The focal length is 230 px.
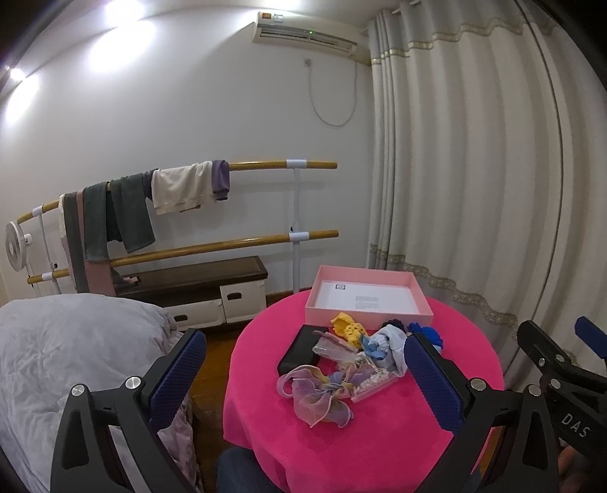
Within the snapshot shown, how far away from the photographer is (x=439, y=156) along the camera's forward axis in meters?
1.14

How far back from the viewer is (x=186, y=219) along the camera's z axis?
1591 millimetres

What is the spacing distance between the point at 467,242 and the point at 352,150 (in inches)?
48.64

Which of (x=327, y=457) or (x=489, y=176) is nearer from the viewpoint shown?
(x=327, y=457)

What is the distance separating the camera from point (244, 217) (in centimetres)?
175.8

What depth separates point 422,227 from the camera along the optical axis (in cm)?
147.7

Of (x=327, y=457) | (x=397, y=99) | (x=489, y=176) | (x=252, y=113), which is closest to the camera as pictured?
(x=327, y=457)

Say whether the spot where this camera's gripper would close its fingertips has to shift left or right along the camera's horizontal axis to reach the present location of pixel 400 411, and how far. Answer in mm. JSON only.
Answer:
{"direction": "right", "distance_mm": 169}

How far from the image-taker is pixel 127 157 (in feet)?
4.02

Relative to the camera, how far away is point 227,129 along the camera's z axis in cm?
143.5

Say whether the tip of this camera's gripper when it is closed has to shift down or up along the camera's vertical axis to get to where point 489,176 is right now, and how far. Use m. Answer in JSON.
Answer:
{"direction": "up", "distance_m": 0.498}

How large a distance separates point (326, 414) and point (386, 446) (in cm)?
11.5

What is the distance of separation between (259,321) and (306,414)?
0.31 m

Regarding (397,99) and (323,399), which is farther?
(397,99)

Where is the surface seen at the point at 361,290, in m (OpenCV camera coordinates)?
(0.176, 0.080, 0.715)

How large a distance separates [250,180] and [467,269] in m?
1.59

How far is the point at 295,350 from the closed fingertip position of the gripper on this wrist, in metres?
0.37

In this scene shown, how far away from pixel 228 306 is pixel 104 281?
36.69 inches

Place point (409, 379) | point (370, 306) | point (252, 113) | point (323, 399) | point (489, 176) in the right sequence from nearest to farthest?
point (323, 399) → point (409, 379) → point (370, 306) → point (489, 176) → point (252, 113)

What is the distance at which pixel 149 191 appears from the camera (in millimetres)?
1166

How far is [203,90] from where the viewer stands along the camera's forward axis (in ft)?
4.04

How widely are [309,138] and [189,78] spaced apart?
3.526 ft

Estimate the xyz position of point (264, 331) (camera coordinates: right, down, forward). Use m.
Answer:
(-0.098, 0.162, 0.556)

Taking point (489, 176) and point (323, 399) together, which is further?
point (489, 176)

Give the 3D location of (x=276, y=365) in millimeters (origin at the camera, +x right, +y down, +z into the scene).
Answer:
(-57, 205, 451)

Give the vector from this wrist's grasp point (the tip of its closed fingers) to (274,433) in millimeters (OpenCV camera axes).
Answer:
(-47, 231, 171)

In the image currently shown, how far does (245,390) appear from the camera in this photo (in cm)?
38.4
